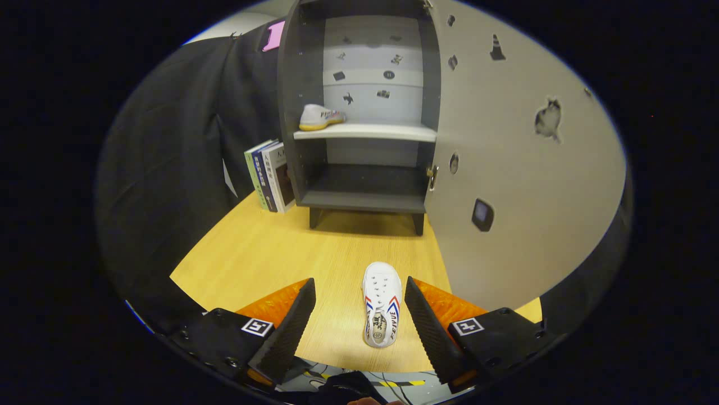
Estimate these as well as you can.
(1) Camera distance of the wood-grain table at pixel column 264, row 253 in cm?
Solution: About 46.9 centimetres.
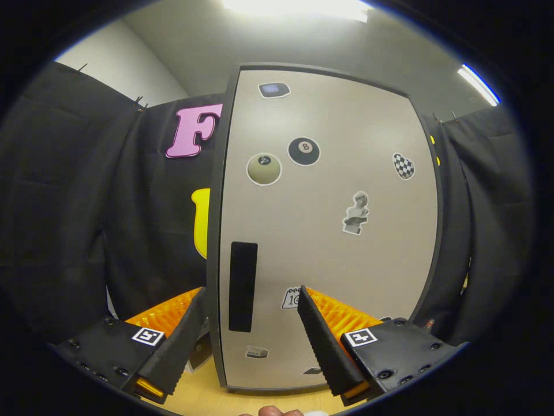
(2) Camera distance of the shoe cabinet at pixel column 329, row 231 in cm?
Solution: About 23.9 centimetres.
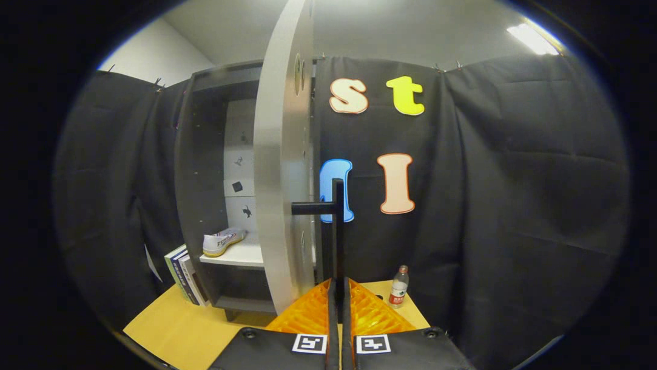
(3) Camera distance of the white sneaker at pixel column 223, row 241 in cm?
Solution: About 53.5 centimetres.
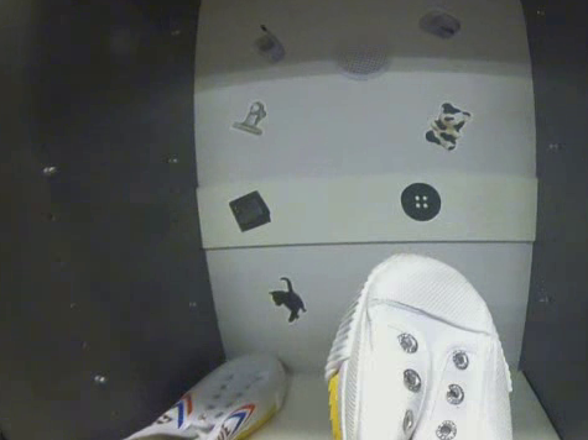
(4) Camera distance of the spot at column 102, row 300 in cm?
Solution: About 27.3 centimetres.
